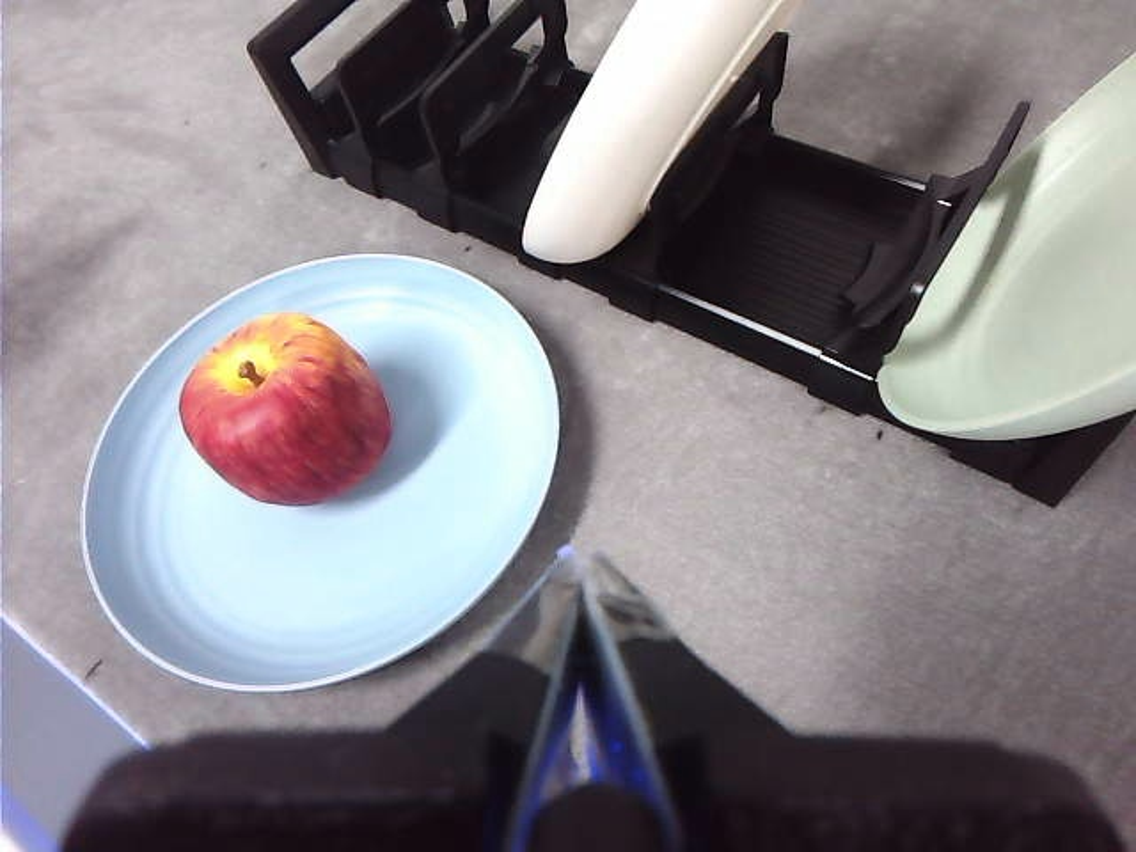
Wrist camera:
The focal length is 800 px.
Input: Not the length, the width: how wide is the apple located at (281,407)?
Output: 75 mm
